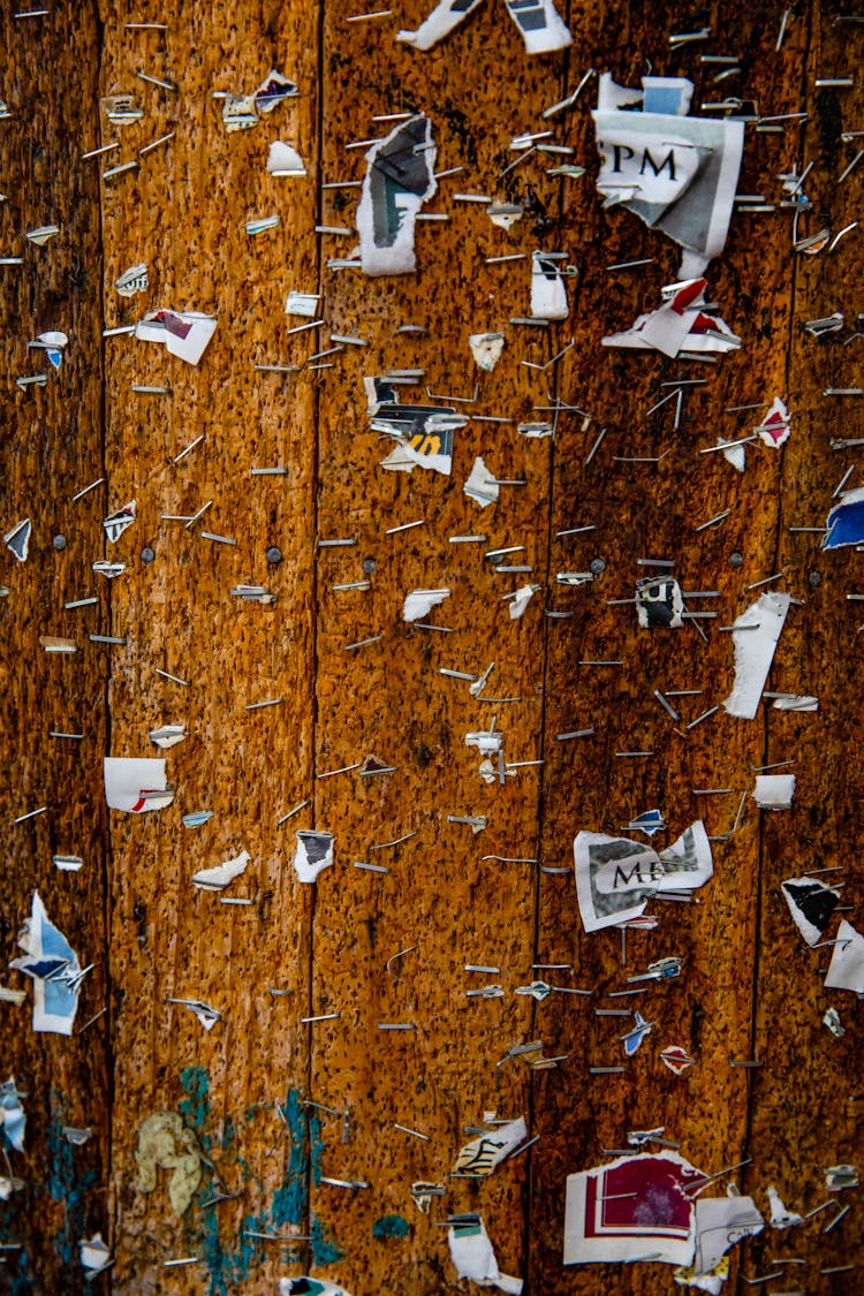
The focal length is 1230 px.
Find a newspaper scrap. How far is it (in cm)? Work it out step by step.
Location: (667, 164)
Edges: (607, 73), (719, 255)
Apparent span = sqrt((719 - 607)^2 + (255 - 73)^2) = 214 px
True span ≈ 7.0 cm
Distance = focal length * true span / apparent span = 1230 * 7.0 / 214 = 40.2 cm
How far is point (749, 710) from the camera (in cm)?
42.8
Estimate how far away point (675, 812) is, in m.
0.429
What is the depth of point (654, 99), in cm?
40.3
